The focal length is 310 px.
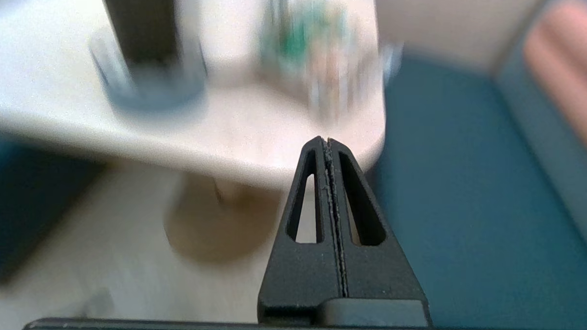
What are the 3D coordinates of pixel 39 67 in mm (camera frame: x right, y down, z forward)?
(-349, -133, 429)

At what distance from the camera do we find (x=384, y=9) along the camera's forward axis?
1.29 metres

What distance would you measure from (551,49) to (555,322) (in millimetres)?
893

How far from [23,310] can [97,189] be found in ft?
1.27

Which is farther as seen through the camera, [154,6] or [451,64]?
[451,64]

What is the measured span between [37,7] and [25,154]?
0.37 m

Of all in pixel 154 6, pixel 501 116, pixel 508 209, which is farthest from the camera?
pixel 501 116

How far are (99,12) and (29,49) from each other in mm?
160

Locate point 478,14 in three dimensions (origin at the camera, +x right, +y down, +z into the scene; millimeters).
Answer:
(747, -611, 1249)

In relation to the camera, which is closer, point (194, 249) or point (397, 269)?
point (397, 269)

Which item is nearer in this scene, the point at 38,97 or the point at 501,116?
the point at 38,97

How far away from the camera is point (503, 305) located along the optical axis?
0.56 metres

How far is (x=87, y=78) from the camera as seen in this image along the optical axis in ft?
1.39

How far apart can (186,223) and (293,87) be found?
2.678 feet

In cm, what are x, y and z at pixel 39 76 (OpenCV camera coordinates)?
(-33.8, -11.7, 41.4)

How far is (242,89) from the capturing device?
43.3 centimetres

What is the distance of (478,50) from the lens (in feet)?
4.44

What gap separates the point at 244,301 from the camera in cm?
96.4

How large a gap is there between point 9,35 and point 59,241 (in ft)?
2.35

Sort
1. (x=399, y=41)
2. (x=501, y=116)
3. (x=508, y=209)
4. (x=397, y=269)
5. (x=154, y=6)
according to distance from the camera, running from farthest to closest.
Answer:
(x=399, y=41) → (x=501, y=116) → (x=508, y=209) → (x=154, y=6) → (x=397, y=269)

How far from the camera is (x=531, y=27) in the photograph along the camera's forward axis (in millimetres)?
1141

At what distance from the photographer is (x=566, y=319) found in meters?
0.56

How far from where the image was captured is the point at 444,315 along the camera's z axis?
0.54 metres
